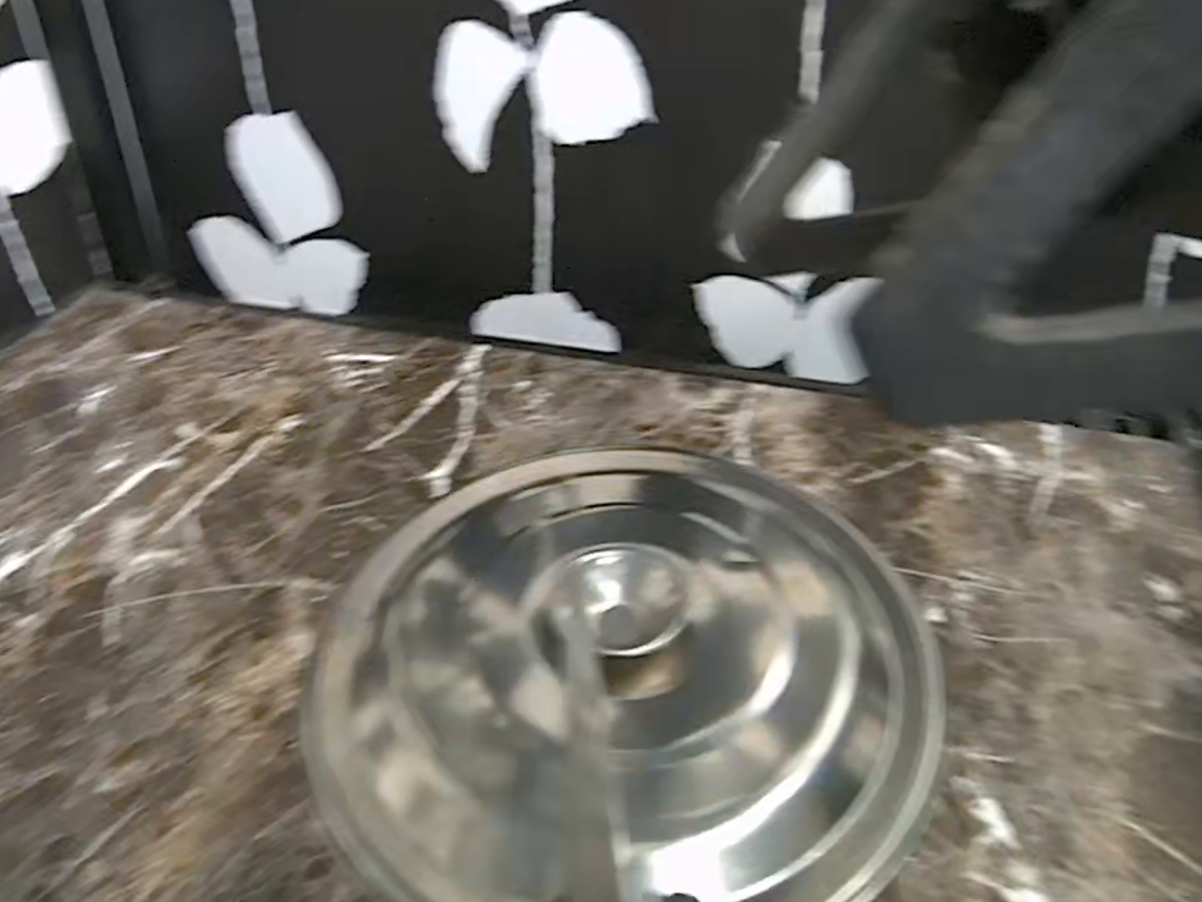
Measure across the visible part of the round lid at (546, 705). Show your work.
Actual span ≈ 25.4 cm
Edge pixels: (309, 693), (942, 726)
Apparent span = √((942 − 309)² + (726 − 693)²) = 634 px
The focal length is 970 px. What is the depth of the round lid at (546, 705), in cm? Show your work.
Depth = focal length × actual span ÷ apparent span = 970 × 25.4 ÷ 634 = 38.9 cm
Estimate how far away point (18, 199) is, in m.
0.656
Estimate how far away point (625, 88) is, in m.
0.609
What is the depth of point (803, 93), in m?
0.582
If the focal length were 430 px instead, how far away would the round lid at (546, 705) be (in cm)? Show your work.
Depth = focal length × actual span ÷ apparent span = 430 × 25.4 ÷ 634 = 17.2 cm
